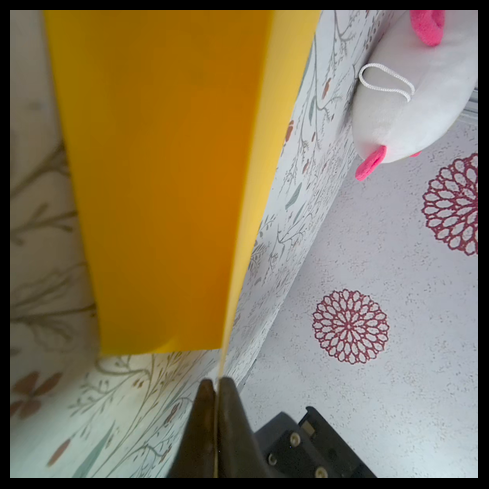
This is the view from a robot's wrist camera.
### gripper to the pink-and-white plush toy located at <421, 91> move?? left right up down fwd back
Right by 15.5cm, then up by 9.4cm, then forward by 15.8cm.

